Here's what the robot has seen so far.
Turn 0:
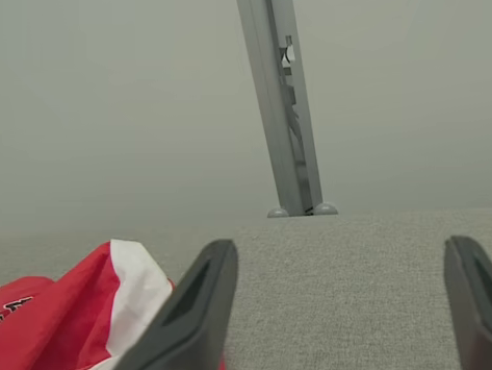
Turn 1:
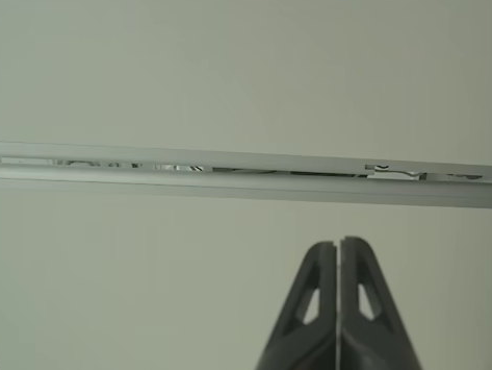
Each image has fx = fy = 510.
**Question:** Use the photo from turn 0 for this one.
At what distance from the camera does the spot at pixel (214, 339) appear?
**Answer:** 8.7 centimeters

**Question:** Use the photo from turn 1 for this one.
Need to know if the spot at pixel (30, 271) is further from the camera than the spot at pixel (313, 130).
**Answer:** Yes

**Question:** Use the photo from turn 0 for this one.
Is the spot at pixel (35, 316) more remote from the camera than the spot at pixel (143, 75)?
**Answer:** No

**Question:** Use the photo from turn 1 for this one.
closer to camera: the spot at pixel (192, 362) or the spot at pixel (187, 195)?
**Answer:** The spot at pixel (187, 195)

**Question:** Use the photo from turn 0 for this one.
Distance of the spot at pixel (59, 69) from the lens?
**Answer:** 85.5 centimeters

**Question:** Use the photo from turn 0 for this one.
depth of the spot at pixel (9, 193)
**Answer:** 100.4 centimeters

